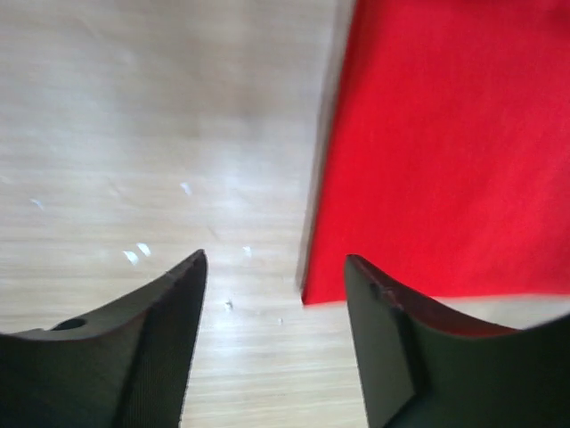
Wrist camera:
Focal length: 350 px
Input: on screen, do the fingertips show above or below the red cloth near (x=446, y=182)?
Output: below
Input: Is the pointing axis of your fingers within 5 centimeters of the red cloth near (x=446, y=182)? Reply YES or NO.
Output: NO
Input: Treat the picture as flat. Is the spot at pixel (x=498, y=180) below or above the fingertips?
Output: above
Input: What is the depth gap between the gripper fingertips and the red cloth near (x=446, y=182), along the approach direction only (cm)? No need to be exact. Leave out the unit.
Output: 8
